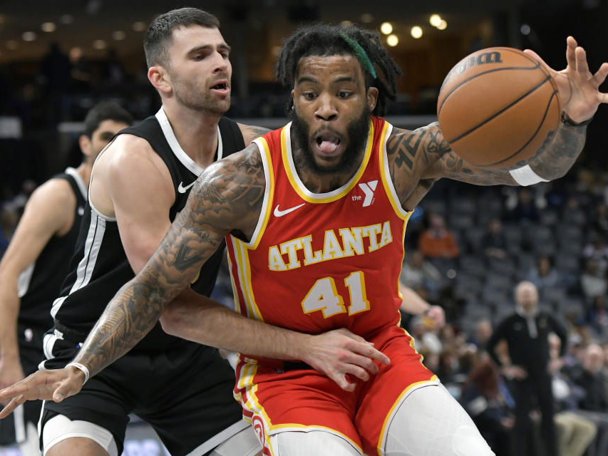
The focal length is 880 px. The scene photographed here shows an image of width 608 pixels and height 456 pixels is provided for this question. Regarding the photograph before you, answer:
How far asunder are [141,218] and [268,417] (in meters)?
0.88

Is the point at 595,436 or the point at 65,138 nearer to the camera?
the point at 595,436

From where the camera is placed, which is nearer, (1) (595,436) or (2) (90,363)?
(2) (90,363)

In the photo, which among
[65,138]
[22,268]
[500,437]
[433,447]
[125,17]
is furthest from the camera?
[125,17]

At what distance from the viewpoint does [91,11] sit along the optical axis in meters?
20.2

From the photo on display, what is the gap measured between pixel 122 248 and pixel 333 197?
38.5 inches

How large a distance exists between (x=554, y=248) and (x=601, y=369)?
6326 millimetres

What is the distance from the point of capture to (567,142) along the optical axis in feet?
9.98

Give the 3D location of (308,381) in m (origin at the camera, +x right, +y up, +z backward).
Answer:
(0.01, -0.53, -3.03)

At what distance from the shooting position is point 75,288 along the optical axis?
358 centimetres

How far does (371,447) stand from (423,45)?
22.9 meters

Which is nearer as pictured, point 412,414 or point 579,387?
point 412,414

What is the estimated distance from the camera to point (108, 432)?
339cm

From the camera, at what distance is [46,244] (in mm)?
4433

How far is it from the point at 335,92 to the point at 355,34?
0.97 feet

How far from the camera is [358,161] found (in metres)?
3.07

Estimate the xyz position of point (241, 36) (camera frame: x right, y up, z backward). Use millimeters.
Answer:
(-1488, 4593, -21182)

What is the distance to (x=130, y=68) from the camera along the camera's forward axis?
24.4 m

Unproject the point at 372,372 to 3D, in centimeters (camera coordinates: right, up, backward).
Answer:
(23, -50, -302)

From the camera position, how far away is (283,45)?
3217 mm

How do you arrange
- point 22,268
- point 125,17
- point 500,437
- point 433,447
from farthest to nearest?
point 125,17
point 500,437
point 22,268
point 433,447

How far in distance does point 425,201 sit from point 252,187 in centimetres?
1500

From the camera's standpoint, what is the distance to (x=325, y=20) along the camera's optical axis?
73.9ft
